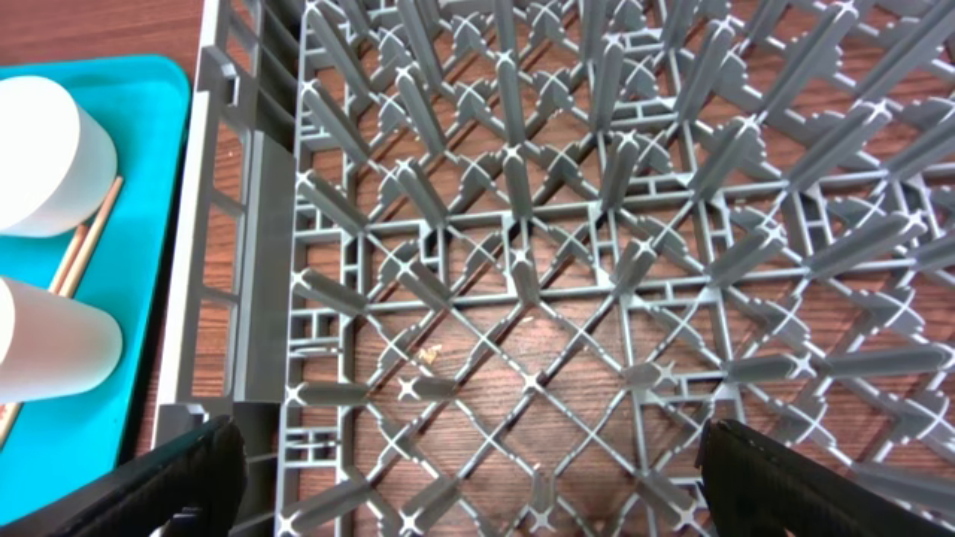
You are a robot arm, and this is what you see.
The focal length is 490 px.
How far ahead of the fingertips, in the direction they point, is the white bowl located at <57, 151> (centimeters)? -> Roughly 25.8 cm.
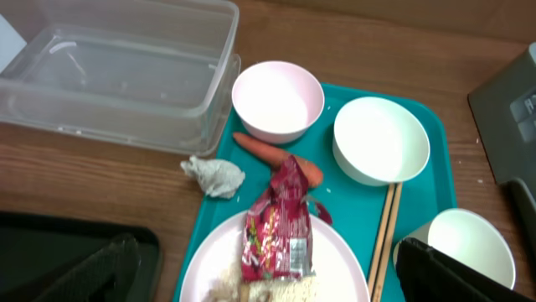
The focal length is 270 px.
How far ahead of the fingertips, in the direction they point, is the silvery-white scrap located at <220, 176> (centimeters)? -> Roughly 18.3 cm.
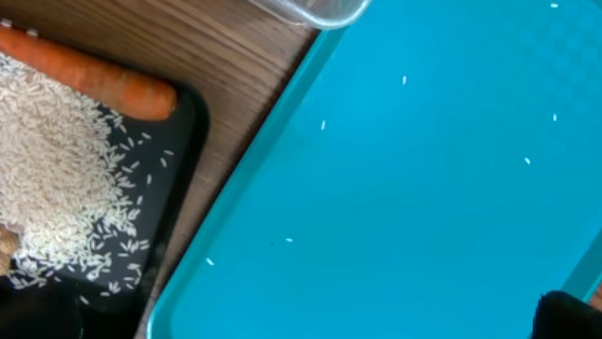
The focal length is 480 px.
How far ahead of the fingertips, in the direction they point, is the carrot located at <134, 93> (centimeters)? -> Roughly 19.8 cm.
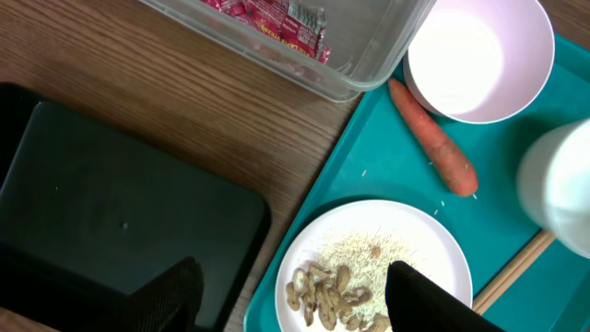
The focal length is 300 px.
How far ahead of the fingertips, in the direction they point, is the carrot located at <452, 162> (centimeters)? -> Roughly 17.4 cm.
